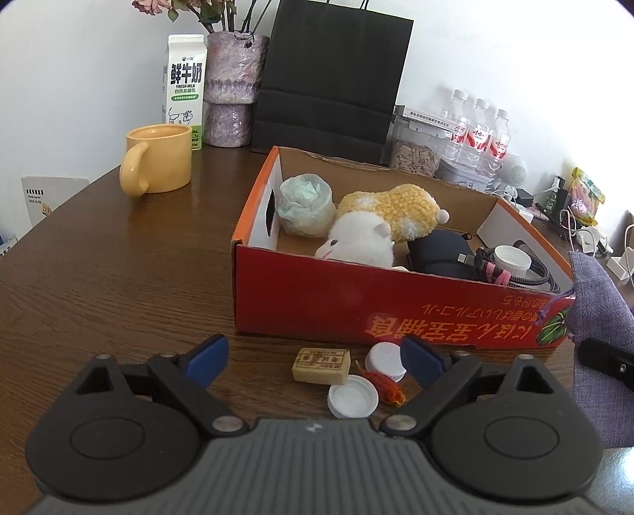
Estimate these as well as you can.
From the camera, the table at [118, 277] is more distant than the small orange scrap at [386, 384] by 43 mm.
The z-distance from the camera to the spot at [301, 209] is 271 mm.
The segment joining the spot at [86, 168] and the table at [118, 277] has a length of 756 mm.
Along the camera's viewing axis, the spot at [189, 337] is 184 mm out.
